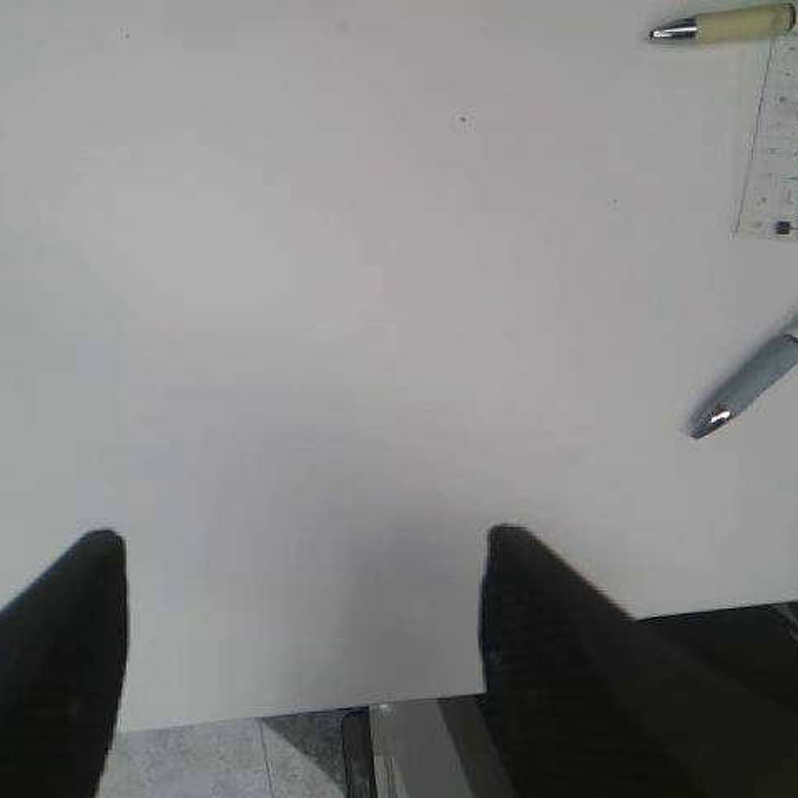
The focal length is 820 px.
Q1. Determine the lateral and vertical displacement of the end effector required to align it with the ruler at <785, 150> in the end effector's frame. No need to be exact.
A1. right: 20 cm, up: 4 cm

Q2. From the wrist camera, does the grey pen at <785, 349> show up left or right of the gripper?
A2. right

Q3. Tell me how much farther the gripper must advance to line up with the ruler at <785, 150>. No need to be exact.
A3. 25 cm

